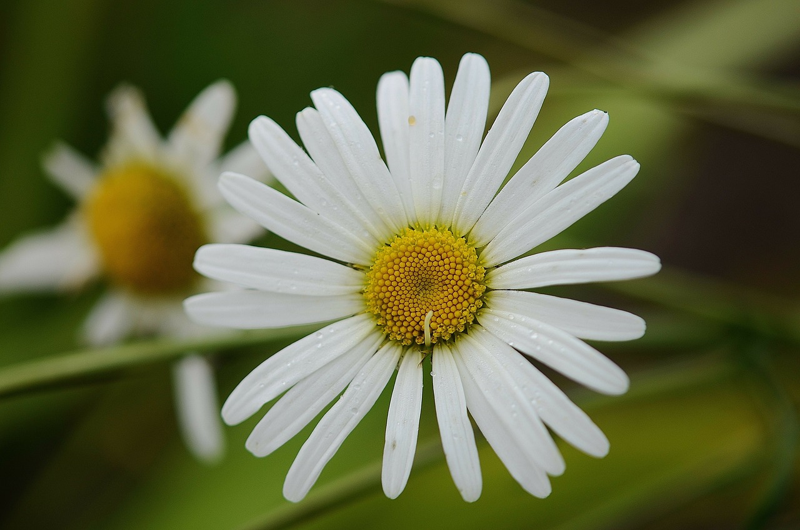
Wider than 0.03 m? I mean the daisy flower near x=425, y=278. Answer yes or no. yes
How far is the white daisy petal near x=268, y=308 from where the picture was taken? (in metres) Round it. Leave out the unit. 0.10
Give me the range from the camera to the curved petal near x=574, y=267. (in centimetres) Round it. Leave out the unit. 9
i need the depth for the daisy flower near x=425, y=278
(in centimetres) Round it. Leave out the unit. 11
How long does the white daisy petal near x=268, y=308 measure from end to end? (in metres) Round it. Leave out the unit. 0.02
